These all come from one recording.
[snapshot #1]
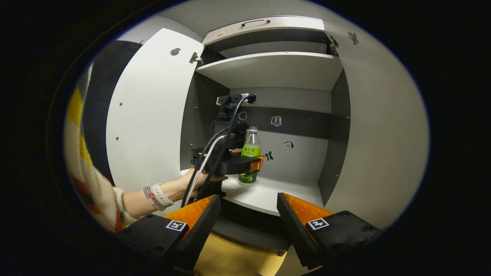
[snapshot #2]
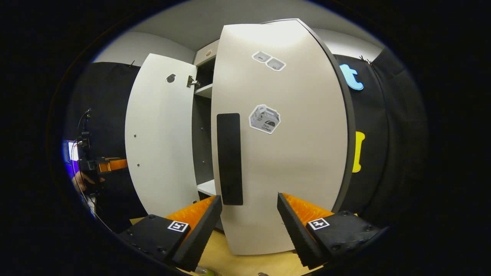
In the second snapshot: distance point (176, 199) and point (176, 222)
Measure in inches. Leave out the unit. 15.2
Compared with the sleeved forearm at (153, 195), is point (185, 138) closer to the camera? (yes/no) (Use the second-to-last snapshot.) no
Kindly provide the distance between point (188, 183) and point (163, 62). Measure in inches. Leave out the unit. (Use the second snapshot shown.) 20.8
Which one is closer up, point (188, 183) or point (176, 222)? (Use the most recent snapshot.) point (176, 222)
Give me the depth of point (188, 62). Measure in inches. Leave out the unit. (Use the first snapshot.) 12.1
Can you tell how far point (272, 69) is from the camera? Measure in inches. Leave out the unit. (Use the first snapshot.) 12.7
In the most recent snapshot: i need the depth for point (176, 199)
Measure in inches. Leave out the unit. 13.7
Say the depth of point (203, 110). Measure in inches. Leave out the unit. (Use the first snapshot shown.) 17.1
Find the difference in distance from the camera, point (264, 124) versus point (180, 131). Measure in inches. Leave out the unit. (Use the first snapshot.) 4.7
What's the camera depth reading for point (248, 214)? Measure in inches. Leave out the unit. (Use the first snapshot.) 18.0
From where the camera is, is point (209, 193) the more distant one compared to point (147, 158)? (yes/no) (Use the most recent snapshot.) yes
